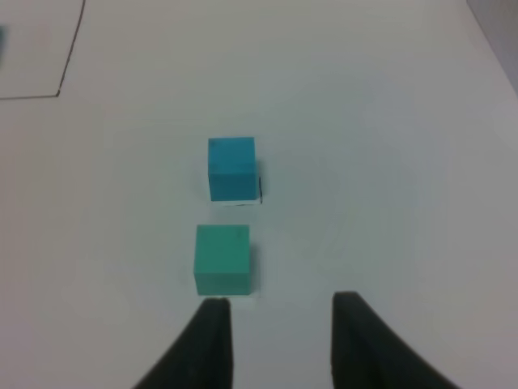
estimated width of the sky-blue cube at (232, 168) = 4 centimeters
point-to-point distance the teal-green cube at (222, 259)–the sky-blue cube at (232, 168) = 9 centimeters
the teal-green cube at (222, 259) depth (from camera) = 36 centimeters
grip width for the teal-green cube at (222, 259) = 4 centimeters
